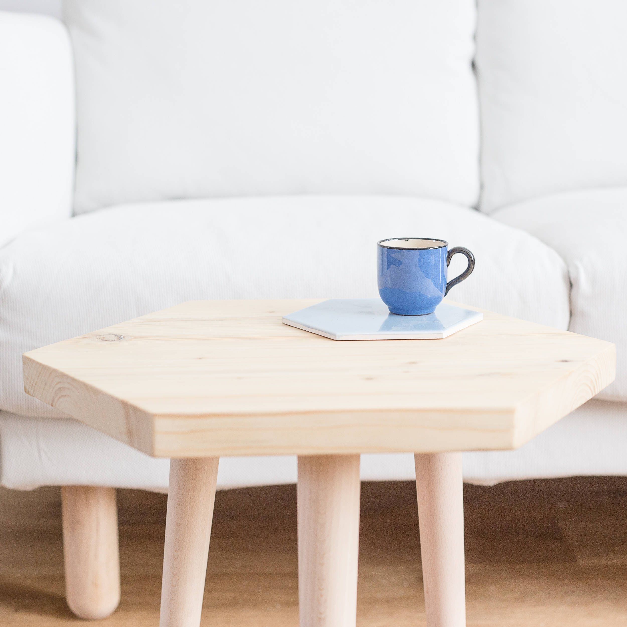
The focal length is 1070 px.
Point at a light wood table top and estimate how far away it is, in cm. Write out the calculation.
Location: (313, 382)
Edges: (24, 378), (607, 382)
Apparent size = √((607 − 24)² + (382 − 378)²) = 583 px
Real size ≈ 48.0 cm
Depth = focal length × real size / apparent size = 1070 × 48.0 / 583 = 88.1 cm
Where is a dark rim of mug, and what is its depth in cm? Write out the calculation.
Location: (415, 248)
Edges: (377, 243), (448, 243)
Apparent size = 448 − 377 = 71 px
Real size ≈ 7.0 cm
Depth = focal length × real size / apparent size = 1070 × 7.0 / 71 = 105.5 cm
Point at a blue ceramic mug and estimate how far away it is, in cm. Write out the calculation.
Location: (417, 273)
Edges: (379, 287), (471, 253)
Apparent size = √((471 − 379)² + (287 − 253)²) = 98 px
Real size ≈ 9.4 cm
Depth = focal length × real size / apparent size = 1070 × 9.4 / 98 = 102.6 cm
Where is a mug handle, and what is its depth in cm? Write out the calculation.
Location: (465, 271)
Edges: (445, 295), (464, 248)
Apparent size = √((464 − 445)² + (295 − 248)²) = 51 px
Real size ≈ 5.1 cm
Depth = focal length × real size / apparent size = 1070 × 5.1 / 51 = 107.0 cm
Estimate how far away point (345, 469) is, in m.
0.905
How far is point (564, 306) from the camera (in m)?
1.295
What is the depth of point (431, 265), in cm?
102.7
